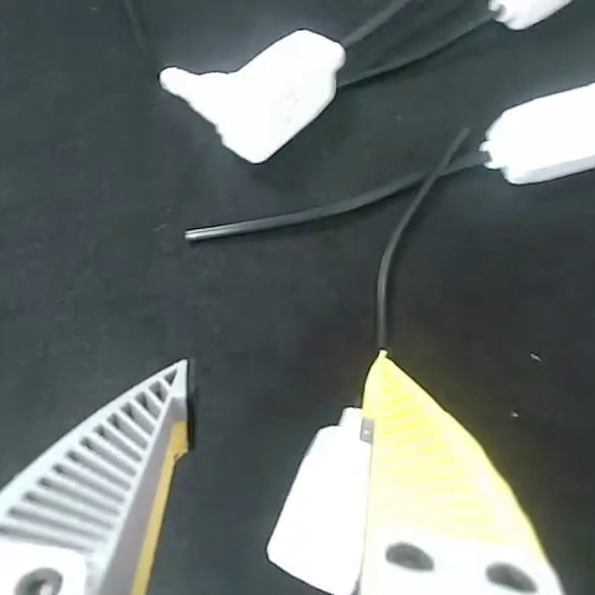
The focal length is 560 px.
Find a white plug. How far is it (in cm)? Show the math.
Pixel: (567, 133)
Endpoints: (551, 95), (576, 171)
Size in pixels = √((576 - 551)² + (171 - 95)²) = 80 px
Actual size ≈ 3.2 cm
Distance from the camera = focal length · actual size / size in pixels = 560 · 3.2 / 80 = 22.4 cm
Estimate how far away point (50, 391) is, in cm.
20.3
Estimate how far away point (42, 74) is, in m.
0.244
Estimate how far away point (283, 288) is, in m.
0.220
